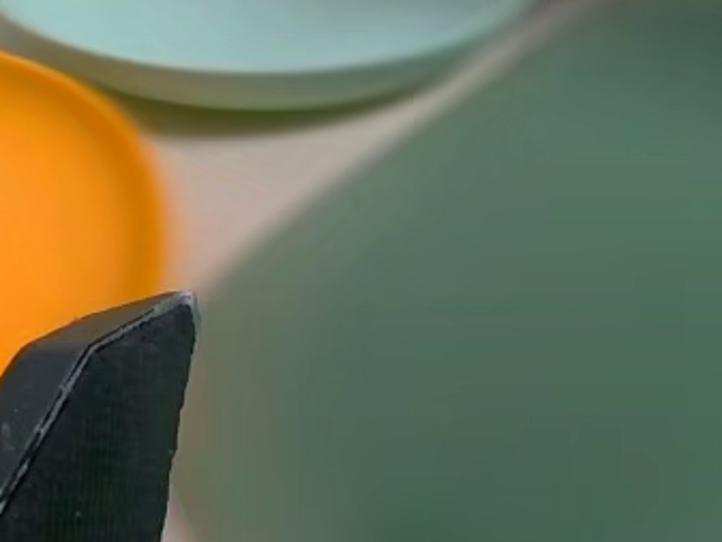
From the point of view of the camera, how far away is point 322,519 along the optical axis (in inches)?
6.16

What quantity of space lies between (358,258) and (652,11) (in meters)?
0.175

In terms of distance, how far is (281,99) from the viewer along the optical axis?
0.784 feet

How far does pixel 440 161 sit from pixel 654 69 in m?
0.091

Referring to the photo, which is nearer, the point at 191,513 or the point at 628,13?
the point at 191,513

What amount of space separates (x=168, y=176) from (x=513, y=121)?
10.2 centimetres

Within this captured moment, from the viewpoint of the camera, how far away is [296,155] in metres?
0.241

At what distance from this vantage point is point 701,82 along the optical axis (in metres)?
0.268

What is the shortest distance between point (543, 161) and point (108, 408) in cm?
18.1

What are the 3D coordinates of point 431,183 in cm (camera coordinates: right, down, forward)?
(1.9, -2.4, 23.0)

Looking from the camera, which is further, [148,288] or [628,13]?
[628,13]

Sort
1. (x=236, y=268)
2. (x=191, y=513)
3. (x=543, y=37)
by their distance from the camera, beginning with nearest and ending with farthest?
1. (x=191, y=513)
2. (x=236, y=268)
3. (x=543, y=37)

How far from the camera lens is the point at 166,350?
0.306ft

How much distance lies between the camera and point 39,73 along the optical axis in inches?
9.06

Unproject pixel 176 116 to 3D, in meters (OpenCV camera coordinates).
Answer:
(-0.054, -0.046, 0.253)

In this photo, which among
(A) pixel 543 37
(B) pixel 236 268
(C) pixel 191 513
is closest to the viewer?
(C) pixel 191 513

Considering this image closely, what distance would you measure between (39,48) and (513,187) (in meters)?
0.140

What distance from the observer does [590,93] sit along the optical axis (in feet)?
0.867

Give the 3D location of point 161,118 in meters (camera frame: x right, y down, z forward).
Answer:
(-0.059, -0.045, 0.253)

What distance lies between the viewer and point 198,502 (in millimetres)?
160

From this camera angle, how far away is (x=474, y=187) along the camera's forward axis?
229 millimetres

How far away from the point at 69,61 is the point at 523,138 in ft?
0.431
